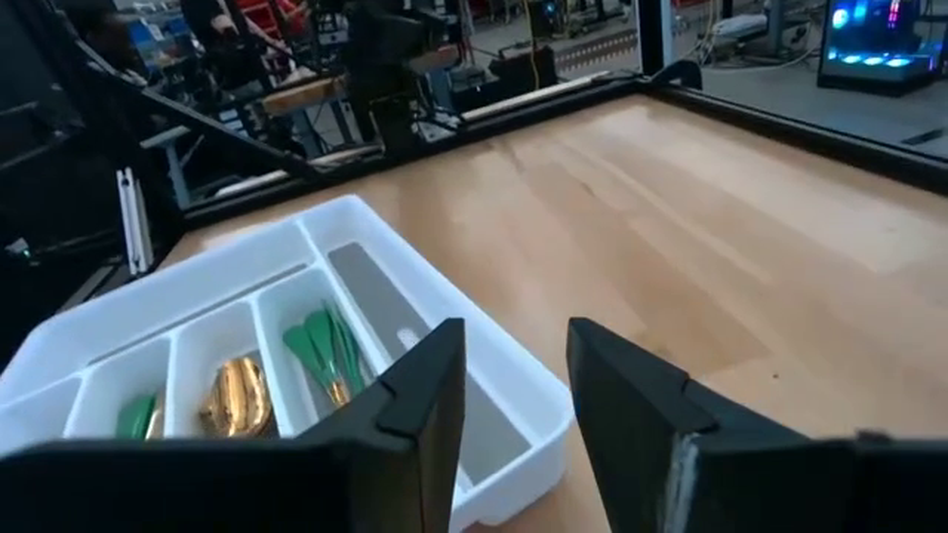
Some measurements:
Q1. Would the hand remain short of the silverware at 246,394 following a 8.5 cm forward move along its axis? Reply YES or NO.
A1. YES

Q2. Would the hand remain short of the tray at 489,388 following a 31 cm forward move along its axis? Reply YES or NO.
A2. NO

Q3. How far left or right should I steer the arm to line up with the silverware at 246,394? Tell me briefly.
A3. Something like 14.8 cm to the left.

Q4. To aim at the tray at 489,388, where should the TCP go, across and up or down? Use a full sentence.
A4. 0.2 cm to the left and 11.4 cm down should do it.

Q5. The silverware at 246,394 - up or down from the gripper axis in the wrist image? Tell me briefly.
A5. Go down.

